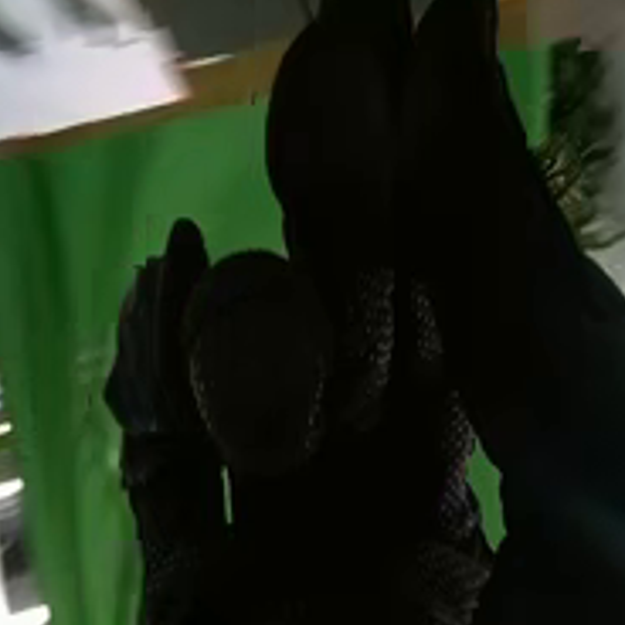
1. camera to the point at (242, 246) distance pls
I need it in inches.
54 inches.
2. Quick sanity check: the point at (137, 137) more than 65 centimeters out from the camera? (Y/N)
Y.
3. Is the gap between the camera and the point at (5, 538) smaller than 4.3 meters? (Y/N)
Y.
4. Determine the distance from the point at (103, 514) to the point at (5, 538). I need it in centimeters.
246 centimeters.
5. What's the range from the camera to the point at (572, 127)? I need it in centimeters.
247 centimeters.
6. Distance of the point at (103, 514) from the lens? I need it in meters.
1.34 meters.
